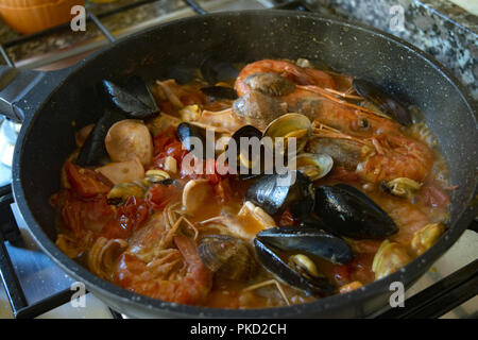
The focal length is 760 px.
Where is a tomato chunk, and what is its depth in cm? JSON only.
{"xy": [86, 181], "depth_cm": 51.3}
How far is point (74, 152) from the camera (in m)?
0.540
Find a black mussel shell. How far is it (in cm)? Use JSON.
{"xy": [308, 242], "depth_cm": 45.1}
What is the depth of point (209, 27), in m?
0.587
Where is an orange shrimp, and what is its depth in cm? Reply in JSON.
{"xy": [284, 72], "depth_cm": 58.9}
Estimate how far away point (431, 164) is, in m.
0.525
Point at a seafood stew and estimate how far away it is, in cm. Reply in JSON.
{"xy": [252, 213], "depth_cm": 48.4}
